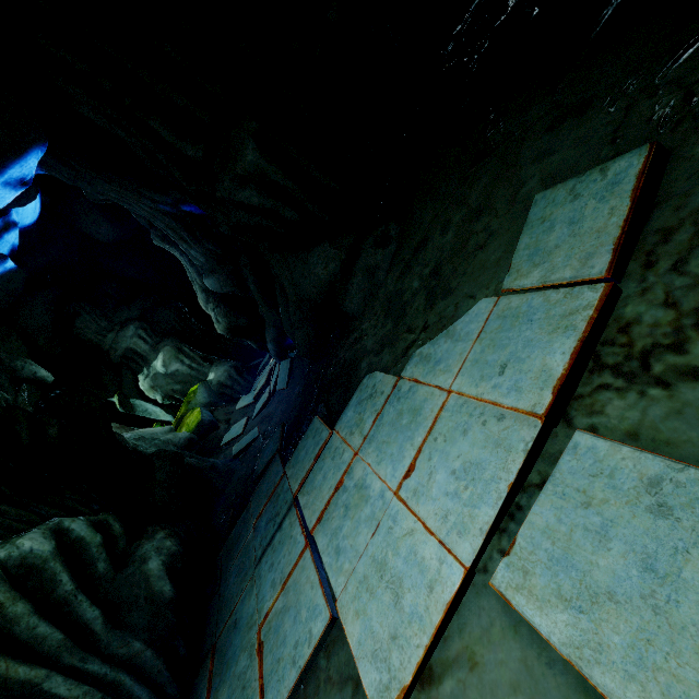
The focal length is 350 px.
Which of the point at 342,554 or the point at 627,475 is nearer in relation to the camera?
the point at 627,475

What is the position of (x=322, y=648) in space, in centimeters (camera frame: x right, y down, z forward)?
(-17, 191, 224)

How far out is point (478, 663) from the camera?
4.64 feet

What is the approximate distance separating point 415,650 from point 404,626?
0.13 meters

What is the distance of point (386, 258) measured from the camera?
183 inches

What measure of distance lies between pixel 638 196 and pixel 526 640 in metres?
2.17

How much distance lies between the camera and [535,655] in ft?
4.20

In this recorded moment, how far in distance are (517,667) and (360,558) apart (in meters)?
1.16

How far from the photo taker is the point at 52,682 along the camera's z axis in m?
2.60

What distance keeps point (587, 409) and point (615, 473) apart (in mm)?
366

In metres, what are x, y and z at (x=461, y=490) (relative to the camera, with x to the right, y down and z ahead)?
(0.62, 0.78, 1.92)

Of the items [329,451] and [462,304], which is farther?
[329,451]

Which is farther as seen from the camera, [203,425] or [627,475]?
[203,425]

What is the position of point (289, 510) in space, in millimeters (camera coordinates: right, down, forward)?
(-628, 1700, 3688)

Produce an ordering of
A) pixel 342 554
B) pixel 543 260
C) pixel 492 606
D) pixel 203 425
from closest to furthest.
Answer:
pixel 492 606
pixel 543 260
pixel 342 554
pixel 203 425

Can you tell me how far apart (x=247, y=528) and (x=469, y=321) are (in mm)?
3960

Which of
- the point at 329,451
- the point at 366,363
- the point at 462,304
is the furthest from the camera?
the point at 366,363

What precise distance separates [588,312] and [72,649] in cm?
445

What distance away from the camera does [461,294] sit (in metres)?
3.01

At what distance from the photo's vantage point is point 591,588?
1217 millimetres

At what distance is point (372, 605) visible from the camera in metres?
2.00

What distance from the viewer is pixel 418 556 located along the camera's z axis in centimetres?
191

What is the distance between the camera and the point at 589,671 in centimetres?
110
